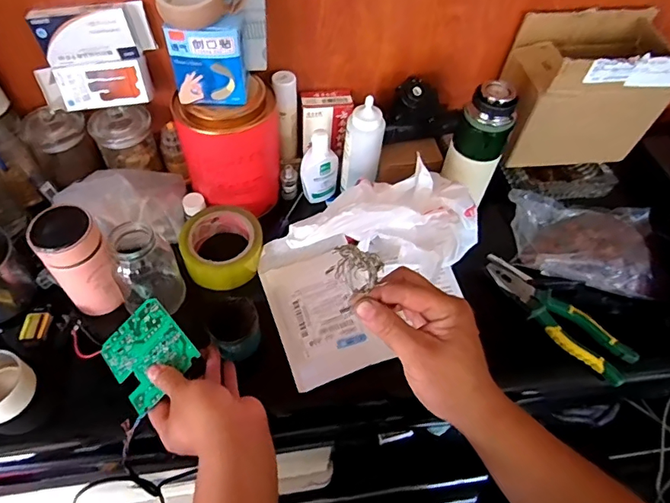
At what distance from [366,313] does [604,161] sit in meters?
0.538

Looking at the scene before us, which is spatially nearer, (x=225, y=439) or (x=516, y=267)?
(x=225, y=439)

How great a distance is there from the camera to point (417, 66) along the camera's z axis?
2.111 feet

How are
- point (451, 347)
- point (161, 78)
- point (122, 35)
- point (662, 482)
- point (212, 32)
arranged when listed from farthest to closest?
point (662, 482) → point (161, 78) → point (122, 35) → point (212, 32) → point (451, 347)

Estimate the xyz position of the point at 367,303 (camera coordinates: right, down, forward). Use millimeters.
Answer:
(24, 39, 362)

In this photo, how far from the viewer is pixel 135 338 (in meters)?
0.512

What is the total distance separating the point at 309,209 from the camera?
69.9 centimetres

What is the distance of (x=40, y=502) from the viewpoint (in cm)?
73.6

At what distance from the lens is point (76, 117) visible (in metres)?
0.600

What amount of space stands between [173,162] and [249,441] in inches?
16.55

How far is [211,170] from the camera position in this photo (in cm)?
57.5

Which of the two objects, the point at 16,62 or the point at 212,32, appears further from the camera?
the point at 16,62

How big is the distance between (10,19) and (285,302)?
0.461 meters

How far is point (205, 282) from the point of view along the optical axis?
596 millimetres

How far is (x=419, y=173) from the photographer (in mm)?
542

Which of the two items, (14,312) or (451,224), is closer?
(451,224)

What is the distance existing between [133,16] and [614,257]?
665 mm

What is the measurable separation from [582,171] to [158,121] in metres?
0.635

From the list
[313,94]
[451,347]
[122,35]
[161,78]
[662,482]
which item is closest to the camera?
[451,347]

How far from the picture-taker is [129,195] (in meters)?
0.593

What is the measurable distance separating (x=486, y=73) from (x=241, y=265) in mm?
440

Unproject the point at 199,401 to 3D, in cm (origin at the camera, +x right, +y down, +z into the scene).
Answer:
(-12.0, 13.0, 41.8)

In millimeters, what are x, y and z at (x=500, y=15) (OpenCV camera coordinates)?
(214, -306, 592)
